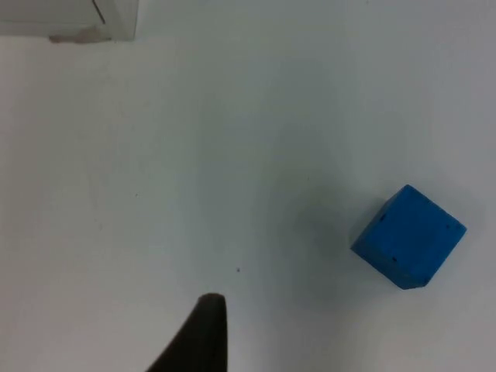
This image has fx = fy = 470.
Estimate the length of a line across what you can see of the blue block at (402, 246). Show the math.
True span ≈ 6.4 cm
Opposite edges: (382, 274), (435, 204)
Span in the image = √((435 - 382)² + (274 - 204)²) = 88 px
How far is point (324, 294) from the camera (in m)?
0.351
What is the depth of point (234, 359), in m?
0.341
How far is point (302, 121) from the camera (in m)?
0.385
